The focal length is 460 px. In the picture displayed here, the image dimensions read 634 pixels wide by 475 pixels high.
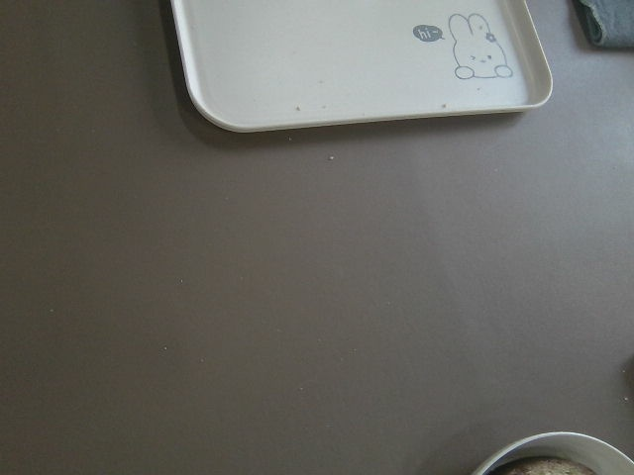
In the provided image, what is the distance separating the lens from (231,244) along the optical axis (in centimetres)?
29.1

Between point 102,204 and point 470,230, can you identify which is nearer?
point 102,204

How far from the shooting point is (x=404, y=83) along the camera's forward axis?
14.35 inches

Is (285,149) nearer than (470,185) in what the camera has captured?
Yes

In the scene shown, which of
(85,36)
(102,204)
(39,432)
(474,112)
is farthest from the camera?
(474,112)

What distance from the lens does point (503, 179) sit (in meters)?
0.371

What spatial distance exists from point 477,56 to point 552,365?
0.852 feet

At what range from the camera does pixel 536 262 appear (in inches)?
14.18

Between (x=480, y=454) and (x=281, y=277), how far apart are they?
6.99 inches

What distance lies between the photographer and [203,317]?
0.903 ft

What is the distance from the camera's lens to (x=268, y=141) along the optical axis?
1.042 ft

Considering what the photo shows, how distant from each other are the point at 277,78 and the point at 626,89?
1.145 feet

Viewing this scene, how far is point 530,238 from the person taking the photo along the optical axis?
364 mm

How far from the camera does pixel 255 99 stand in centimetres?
32.1

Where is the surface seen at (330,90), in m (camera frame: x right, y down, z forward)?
(0.010, -0.111, 0.342)

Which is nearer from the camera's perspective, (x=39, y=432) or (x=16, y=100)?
(x=39, y=432)

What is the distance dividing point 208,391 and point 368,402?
0.100 metres

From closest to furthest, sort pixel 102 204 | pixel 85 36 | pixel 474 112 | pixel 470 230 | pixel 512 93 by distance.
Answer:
1. pixel 102 204
2. pixel 85 36
3. pixel 470 230
4. pixel 474 112
5. pixel 512 93

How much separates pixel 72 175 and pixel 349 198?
0.175 meters

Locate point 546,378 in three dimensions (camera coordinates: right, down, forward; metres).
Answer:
(0.167, 0.101, 0.336)

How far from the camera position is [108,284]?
0.264 m

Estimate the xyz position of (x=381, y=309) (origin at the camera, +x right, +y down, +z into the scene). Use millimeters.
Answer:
(43, 47, 311)

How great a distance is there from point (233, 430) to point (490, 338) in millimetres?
189
